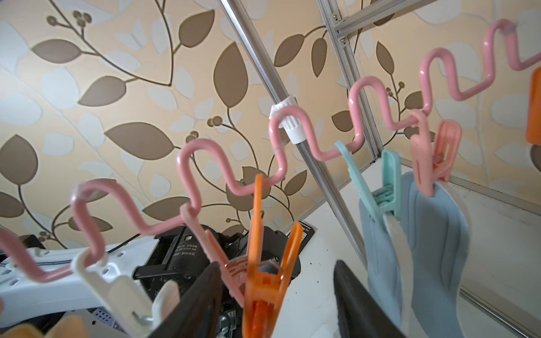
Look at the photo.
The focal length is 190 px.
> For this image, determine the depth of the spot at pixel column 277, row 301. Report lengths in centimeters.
About 9.2 cm.
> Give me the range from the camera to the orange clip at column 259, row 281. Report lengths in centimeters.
About 9.4 cm.
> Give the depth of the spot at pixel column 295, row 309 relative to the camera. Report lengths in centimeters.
About 45.1 cm.
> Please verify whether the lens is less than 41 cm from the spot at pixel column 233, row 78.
No.
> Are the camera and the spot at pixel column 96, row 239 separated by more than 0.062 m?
Yes.
